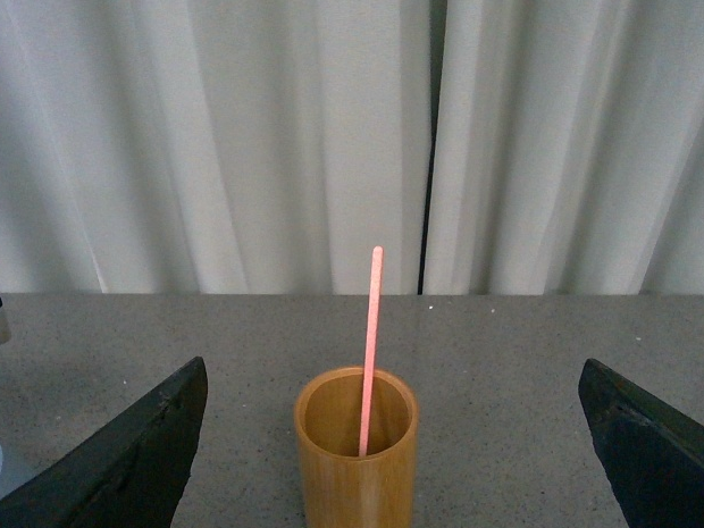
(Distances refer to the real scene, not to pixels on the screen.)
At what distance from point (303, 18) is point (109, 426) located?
1.682 feet

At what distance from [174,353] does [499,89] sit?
49.7 cm

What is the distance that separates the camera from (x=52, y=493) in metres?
0.061

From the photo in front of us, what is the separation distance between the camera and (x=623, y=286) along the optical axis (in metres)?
0.637

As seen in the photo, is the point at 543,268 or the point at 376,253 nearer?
the point at 376,253

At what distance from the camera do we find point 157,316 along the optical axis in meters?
0.609

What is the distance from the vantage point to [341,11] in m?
0.471

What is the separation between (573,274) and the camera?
2.228 feet

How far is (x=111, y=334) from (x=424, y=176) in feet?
1.472

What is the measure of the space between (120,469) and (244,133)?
50.9 centimetres

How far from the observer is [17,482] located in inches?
11.63

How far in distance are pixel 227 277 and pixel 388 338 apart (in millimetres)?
252

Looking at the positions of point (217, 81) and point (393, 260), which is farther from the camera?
point (393, 260)

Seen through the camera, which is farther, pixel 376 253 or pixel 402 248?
pixel 402 248

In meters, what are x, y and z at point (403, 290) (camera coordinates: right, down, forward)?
(0.074, 0.038, 0.650)

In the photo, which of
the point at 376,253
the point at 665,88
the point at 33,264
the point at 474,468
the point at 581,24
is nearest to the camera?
the point at 376,253

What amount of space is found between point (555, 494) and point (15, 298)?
28.93 inches

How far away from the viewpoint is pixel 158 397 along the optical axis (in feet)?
0.271

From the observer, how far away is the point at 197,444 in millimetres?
93

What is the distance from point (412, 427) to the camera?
27.3 centimetres

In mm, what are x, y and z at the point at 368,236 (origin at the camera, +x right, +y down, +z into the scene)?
(22, -36, 609)

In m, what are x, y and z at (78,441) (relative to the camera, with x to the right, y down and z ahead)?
(-0.264, 0.171, 0.428)

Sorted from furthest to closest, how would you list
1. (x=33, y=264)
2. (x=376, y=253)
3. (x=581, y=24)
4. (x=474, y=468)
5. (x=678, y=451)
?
(x=33, y=264), (x=581, y=24), (x=474, y=468), (x=376, y=253), (x=678, y=451)
